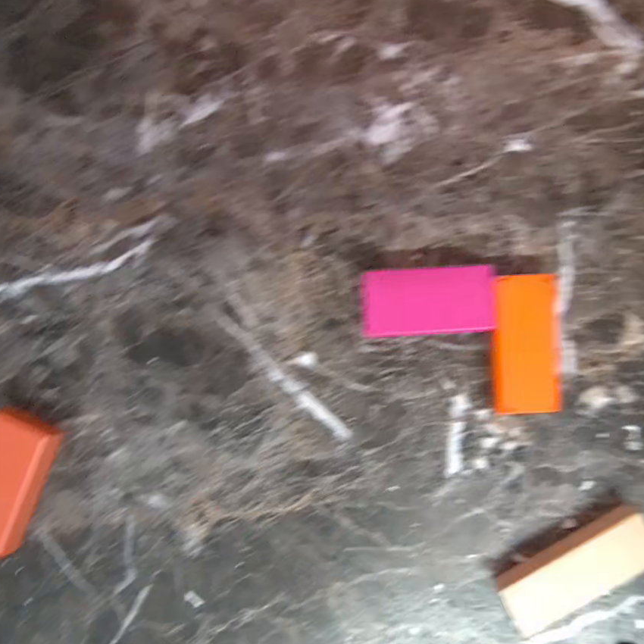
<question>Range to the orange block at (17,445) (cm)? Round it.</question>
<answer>24 cm</answer>
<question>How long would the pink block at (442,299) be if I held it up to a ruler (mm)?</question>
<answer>60 mm</answer>
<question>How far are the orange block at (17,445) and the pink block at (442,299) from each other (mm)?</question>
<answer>209 mm</answer>
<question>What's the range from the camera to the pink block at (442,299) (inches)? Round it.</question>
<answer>9 in</answer>
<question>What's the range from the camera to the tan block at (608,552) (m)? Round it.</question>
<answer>0.24 m</answer>
